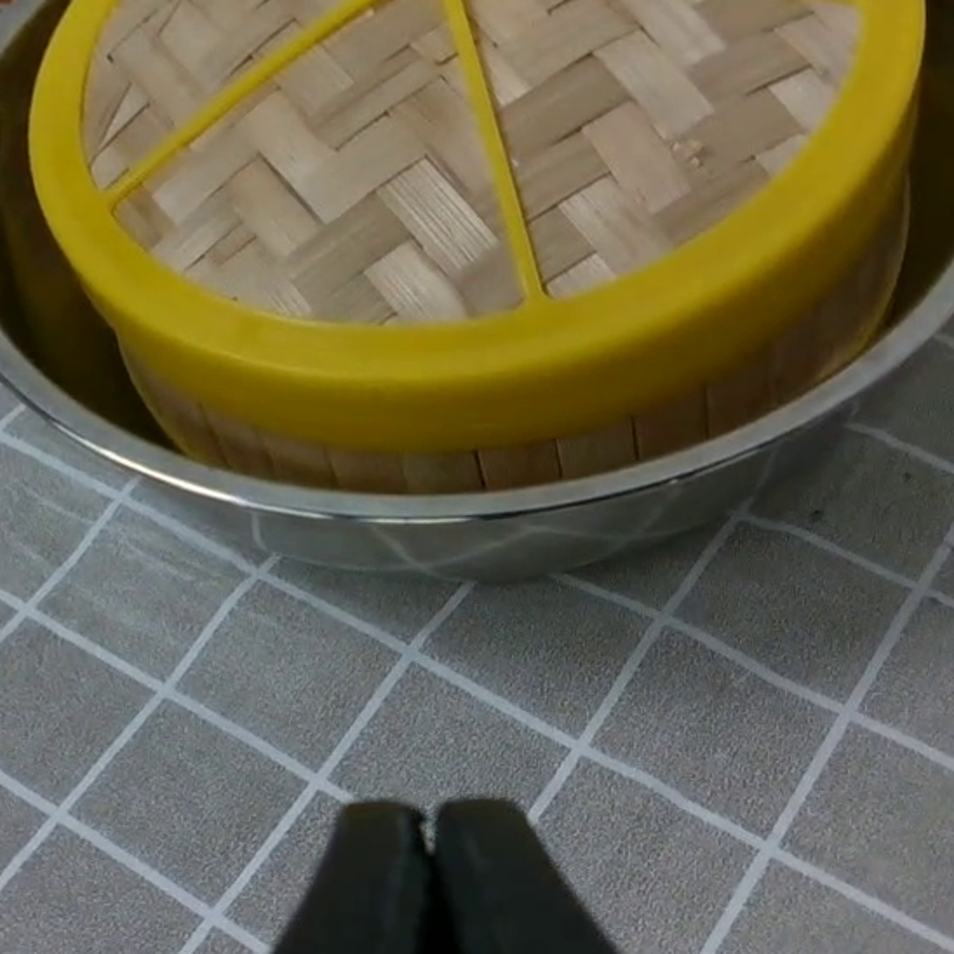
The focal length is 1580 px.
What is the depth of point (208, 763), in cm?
38.3
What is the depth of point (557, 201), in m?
0.339
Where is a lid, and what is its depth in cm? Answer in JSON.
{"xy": [476, 100], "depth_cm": 35.2}
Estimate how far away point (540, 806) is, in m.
0.362
